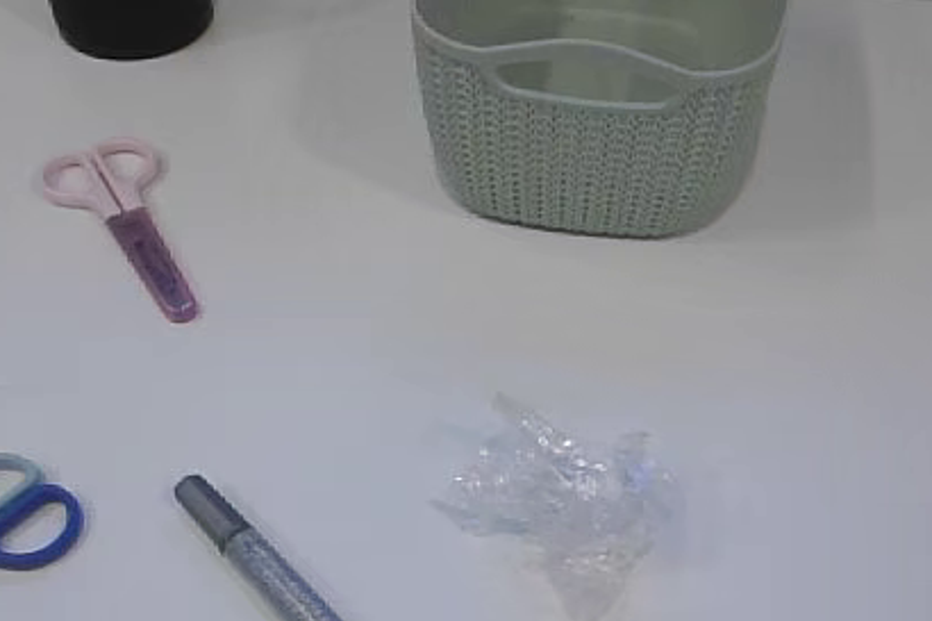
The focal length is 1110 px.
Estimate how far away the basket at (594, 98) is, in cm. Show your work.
True size ≈ 14.0 cm
Opposite edges: (423, 104), (764, 104)
Apparent size = 764 - 423 = 341 px
Distance = focal length × true size / apparent size = 1110 × 14.0 / 341 = 45.6 cm
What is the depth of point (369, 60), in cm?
57.9
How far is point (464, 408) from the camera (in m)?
0.438
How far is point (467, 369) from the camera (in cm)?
45.1
